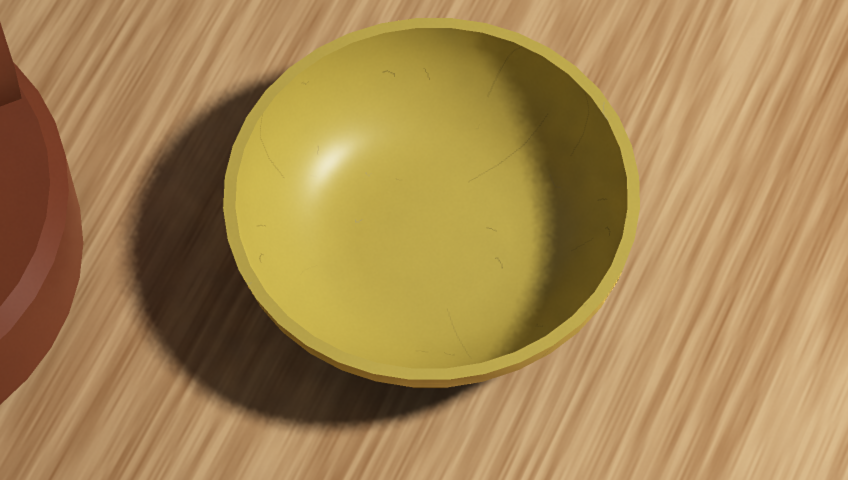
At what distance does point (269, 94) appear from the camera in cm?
68.3

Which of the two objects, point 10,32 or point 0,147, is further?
point 10,32

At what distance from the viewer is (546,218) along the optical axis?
27.20 inches

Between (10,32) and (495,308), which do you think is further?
(10,32)

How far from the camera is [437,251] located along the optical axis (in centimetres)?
68.8

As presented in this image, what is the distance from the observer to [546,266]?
2.244ft

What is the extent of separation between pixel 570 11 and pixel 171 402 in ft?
0.500

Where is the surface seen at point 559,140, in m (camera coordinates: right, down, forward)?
(0.034, -0.025, 0.693)

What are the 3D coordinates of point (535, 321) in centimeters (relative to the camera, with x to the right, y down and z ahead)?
(2.8, 2.0, 67.3)

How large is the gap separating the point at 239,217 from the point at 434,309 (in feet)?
0.177

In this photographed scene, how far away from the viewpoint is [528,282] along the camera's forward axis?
68.3 cm

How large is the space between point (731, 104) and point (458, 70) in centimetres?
7.3

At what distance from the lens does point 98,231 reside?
2.288ft

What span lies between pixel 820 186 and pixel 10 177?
20.5cm

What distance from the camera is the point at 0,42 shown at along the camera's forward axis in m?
0.565

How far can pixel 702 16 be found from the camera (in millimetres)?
725

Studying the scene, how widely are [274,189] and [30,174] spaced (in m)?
0.062

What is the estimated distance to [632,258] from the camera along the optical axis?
2.265ft

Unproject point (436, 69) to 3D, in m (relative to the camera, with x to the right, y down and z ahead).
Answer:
(0.003, -0.044, 0.700)

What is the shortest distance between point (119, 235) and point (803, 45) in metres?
0.186
